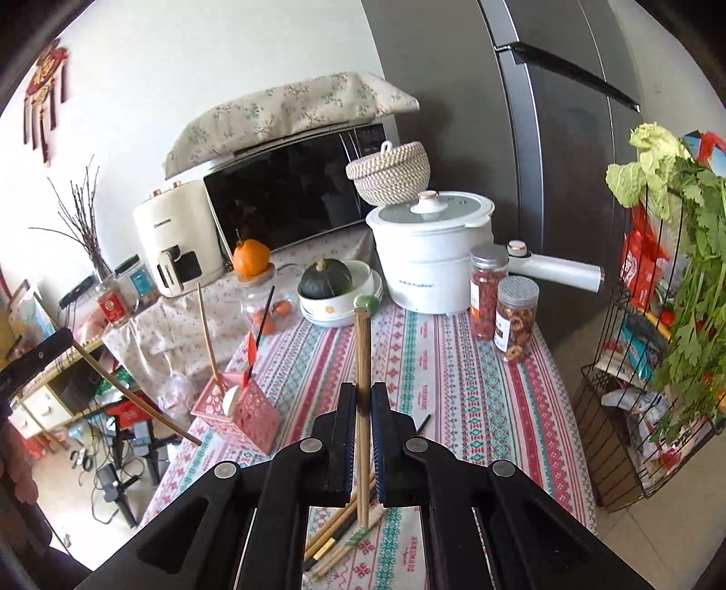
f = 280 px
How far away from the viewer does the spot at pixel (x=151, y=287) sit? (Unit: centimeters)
About 64.6 cm.

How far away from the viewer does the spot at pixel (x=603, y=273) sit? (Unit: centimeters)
About 31.9 cm.

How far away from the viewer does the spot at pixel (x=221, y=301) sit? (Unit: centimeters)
About 69.0 cm.

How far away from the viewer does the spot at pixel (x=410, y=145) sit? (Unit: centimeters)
About 44.3 cm.

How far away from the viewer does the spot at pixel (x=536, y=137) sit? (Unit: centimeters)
About 37.1 cm.

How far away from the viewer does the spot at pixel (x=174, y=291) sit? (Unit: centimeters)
About 59.0 cm.

